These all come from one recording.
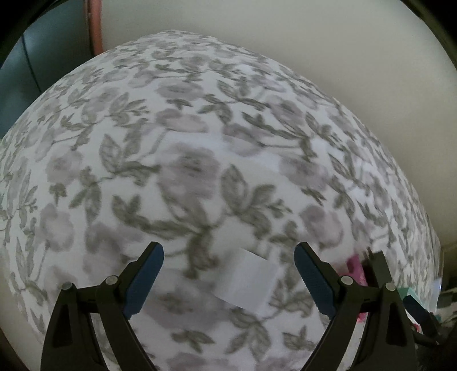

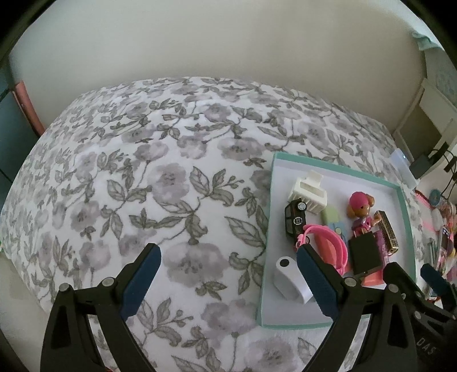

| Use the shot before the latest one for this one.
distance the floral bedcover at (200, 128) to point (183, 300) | 18 cm |
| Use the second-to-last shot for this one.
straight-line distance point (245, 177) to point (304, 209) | 7 cm |
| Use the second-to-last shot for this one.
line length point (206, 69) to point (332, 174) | 28 cm |
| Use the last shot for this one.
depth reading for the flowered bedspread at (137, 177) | 26 cm |
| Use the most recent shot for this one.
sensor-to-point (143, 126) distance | 33 cm |
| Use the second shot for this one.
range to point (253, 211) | 24 cm |
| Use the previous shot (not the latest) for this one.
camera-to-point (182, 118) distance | 20 cm |
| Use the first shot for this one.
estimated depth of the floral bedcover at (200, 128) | 20 cm |
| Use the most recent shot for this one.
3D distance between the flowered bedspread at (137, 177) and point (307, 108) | 42 cm |
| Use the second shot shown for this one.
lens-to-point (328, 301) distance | 6 cm |
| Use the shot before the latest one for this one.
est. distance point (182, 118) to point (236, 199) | 12 cm |
